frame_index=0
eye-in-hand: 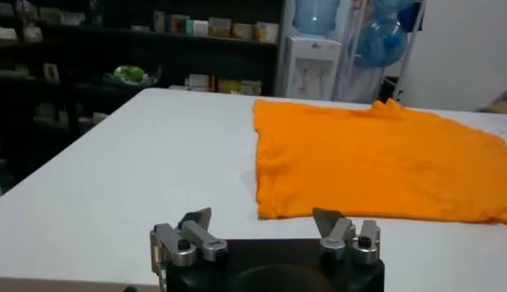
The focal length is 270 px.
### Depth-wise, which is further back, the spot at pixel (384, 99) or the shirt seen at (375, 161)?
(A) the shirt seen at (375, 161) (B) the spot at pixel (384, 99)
B

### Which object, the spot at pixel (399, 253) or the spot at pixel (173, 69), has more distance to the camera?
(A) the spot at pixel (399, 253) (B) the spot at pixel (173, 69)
B

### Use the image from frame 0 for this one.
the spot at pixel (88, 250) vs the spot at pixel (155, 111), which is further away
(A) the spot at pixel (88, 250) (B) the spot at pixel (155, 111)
B

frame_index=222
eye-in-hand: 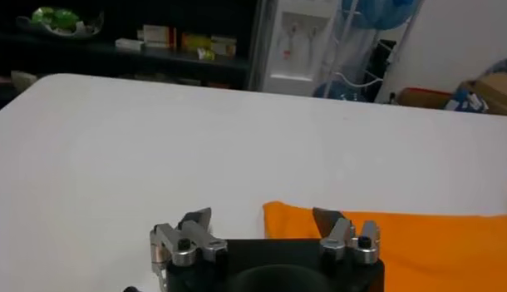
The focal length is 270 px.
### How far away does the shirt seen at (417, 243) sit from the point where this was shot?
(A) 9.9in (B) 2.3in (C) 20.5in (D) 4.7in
A

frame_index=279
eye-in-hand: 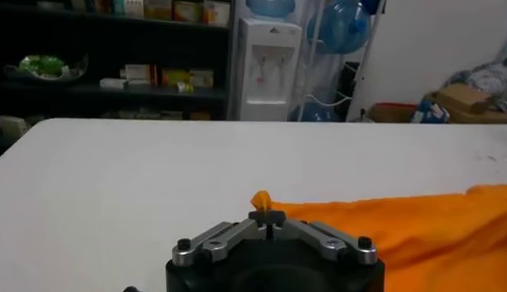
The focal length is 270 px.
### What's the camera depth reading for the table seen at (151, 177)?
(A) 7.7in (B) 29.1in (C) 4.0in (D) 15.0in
D

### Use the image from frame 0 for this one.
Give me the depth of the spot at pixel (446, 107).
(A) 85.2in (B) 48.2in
A

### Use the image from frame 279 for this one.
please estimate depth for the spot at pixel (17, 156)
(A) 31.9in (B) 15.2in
B

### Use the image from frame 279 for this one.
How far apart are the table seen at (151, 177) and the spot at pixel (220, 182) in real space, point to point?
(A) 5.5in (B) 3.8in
B

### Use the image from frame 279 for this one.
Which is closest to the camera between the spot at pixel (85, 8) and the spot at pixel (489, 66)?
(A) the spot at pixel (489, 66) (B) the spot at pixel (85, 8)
B

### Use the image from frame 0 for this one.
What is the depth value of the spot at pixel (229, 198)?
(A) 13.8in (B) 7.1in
A

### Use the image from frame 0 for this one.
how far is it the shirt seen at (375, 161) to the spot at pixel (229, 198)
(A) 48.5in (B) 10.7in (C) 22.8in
B

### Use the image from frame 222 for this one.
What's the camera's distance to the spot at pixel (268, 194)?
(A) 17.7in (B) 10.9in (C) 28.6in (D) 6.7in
B

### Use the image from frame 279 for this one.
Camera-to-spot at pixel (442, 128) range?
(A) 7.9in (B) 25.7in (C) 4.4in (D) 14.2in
B

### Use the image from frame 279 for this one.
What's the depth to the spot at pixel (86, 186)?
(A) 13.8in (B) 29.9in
A

